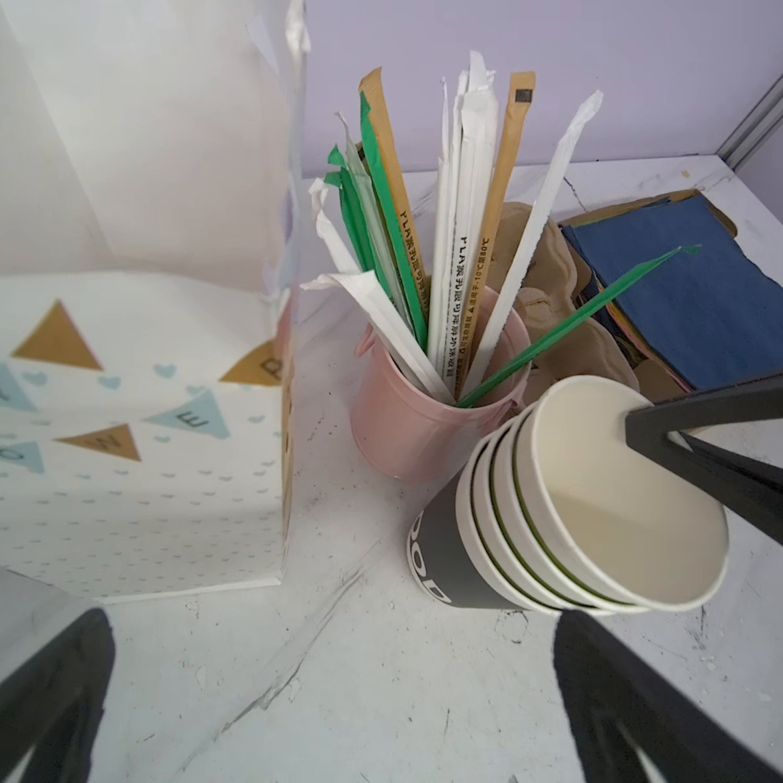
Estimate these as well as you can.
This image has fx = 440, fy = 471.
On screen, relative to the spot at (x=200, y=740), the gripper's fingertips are higher.
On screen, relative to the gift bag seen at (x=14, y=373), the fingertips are lower.
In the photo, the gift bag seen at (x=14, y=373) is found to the left of the gripper.
